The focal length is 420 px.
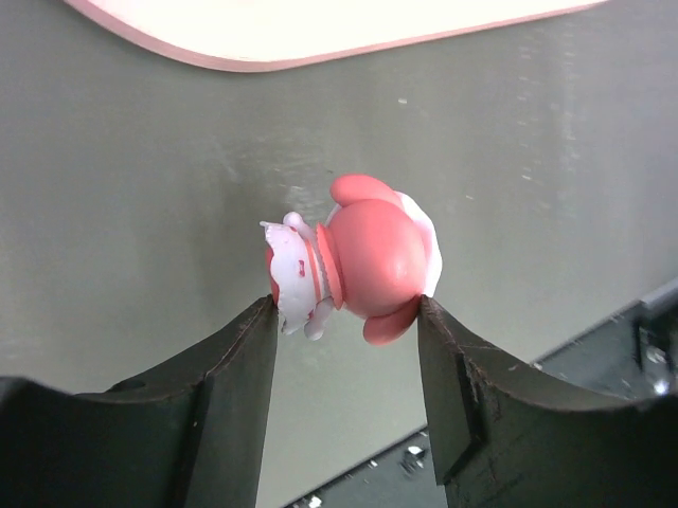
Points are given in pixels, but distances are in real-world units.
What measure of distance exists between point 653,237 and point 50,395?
45.8 centimetres

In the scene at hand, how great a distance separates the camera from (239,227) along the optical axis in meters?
0.187

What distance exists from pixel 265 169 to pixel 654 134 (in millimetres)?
356

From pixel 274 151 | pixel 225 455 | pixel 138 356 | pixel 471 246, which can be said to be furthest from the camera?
pixel 471 246

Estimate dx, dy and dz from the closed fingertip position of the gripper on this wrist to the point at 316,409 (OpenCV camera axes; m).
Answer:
(-0.016, 0.062, 0.067)

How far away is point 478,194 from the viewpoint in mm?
259

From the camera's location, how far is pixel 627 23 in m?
0.323

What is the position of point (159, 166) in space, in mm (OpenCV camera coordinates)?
(-76, -36, 168)

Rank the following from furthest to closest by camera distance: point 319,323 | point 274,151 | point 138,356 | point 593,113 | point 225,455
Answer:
point 593,113 → point 274,151 → point 138,356 → point 319,323 → point 225,455

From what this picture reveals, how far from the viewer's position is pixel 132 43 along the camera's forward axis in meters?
0.159

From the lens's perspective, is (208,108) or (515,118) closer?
(208,108)

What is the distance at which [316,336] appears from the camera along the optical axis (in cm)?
14.3

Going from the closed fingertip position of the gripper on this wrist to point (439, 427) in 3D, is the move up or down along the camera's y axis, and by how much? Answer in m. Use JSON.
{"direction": "down", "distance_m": 0.027}

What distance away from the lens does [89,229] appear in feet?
0.518

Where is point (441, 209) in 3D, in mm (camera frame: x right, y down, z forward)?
(57, -27, 245)

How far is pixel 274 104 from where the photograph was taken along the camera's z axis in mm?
189

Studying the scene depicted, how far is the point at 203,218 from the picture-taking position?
179 mm

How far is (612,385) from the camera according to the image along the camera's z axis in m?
0.354

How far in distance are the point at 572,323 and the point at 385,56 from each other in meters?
0.248

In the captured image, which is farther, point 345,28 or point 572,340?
point 572,340

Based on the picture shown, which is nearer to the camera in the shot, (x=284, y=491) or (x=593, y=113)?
(x=284, y=491)

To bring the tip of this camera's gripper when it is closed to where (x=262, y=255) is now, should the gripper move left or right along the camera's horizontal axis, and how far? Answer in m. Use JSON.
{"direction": "left", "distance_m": 0.039}

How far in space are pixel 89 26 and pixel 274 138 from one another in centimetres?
8.0

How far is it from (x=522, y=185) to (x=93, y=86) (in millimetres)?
250

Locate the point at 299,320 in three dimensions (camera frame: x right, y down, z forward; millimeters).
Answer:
(-15, 21, 134)

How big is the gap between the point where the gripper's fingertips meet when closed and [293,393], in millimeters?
83

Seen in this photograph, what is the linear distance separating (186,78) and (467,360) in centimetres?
15.6
